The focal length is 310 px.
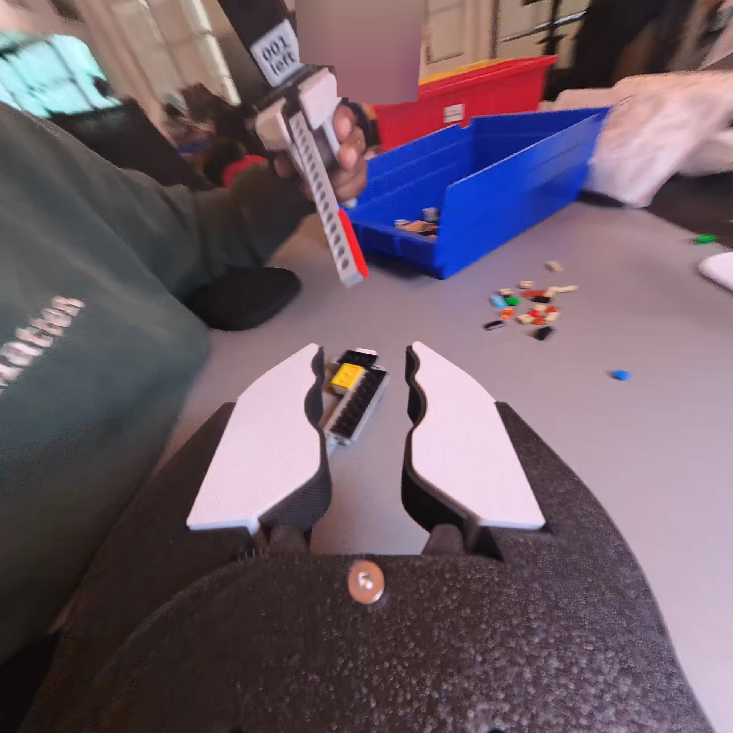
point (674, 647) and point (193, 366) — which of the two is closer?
point (674, 647)

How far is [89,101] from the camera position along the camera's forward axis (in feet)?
14.344

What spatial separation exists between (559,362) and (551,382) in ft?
0.078

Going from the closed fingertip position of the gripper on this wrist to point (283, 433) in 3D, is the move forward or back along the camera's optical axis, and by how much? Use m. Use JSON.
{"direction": "back", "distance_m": 0.062}

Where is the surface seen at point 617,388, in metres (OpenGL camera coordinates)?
(0.174, -0.016, -0.214)

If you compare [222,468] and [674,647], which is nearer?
[222,468]

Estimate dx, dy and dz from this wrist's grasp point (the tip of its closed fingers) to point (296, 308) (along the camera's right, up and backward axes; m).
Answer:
(-0.088, 0.065, -0.244)

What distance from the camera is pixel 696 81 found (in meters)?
0.377

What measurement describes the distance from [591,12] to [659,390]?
4.073m

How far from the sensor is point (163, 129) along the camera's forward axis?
3.691 m

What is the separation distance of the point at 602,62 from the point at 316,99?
12.630 ft

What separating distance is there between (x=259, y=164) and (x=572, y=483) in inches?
17.67

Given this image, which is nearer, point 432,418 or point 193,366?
point 432,418

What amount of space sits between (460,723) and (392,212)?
0.535 meters

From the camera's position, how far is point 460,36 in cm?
429.2

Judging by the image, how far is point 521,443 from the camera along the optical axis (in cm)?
8.0

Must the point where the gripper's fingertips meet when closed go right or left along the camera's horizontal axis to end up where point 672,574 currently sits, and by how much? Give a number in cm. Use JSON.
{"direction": "right", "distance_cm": 14.1}

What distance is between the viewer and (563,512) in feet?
0.209

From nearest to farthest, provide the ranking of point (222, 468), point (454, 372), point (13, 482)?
point (222, 468), point (454, 372), point (13, 482)

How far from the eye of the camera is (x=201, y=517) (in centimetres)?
6.3

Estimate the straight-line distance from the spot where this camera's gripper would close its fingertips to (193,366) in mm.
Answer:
252

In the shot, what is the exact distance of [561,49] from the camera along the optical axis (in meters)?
3.237

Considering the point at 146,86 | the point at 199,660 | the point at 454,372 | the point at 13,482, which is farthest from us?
the point at 146,86

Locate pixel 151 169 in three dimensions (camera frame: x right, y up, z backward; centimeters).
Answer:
(-68.2, 62.4, -97.5)

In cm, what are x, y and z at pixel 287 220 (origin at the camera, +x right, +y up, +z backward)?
(-9.9, 18.3, -38.6)

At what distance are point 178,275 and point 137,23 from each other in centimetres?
667.7

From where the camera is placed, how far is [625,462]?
179 mm
